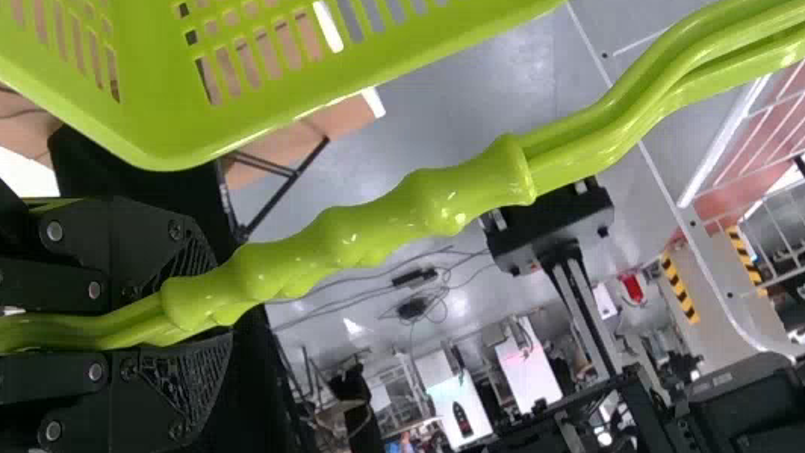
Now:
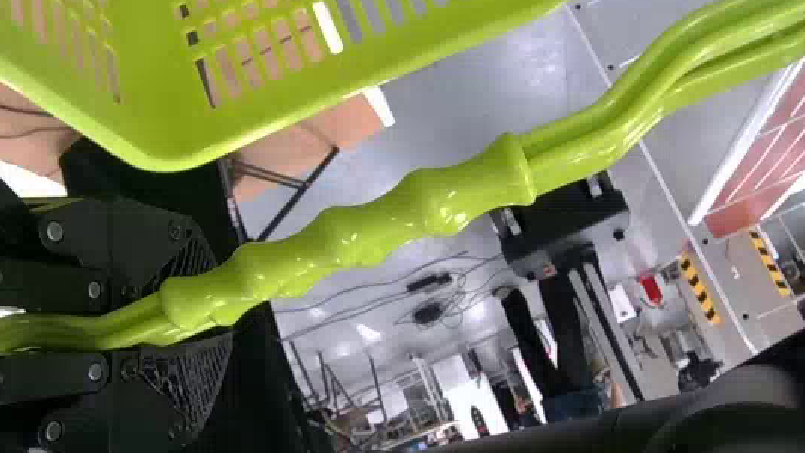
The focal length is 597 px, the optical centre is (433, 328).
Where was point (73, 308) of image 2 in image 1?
on the gripper
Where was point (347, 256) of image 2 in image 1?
moved
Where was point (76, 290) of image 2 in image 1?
on the gripper
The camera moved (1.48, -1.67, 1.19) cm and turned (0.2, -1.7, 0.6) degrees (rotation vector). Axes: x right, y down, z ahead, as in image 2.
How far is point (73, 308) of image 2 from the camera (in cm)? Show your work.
In image 1: it moves with the camera, so can't triangulate
Estimated depth ≈ 16.1 cm
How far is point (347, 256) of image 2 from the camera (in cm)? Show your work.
In image 1: it moved, so can't triangulate
Estimated depth ≈ 15.4 cm
